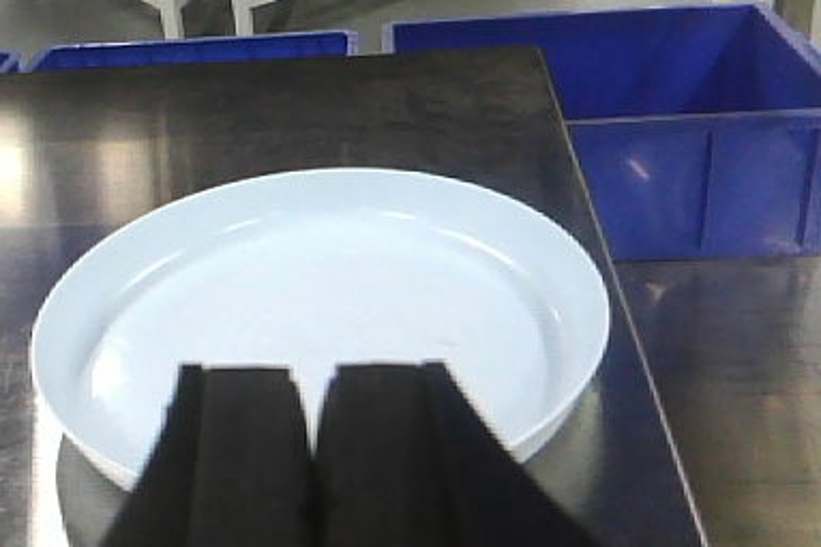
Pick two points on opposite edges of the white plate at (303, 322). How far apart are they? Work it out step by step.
Real size ≈ 18.3 cm
Opposite edges: (33, 341), (608, 301)
Size in pixels = √((608 - 33)² + (341 - 301)²) = 576 px
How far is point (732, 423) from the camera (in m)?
0.924
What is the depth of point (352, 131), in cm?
51.3
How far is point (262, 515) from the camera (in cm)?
8.8
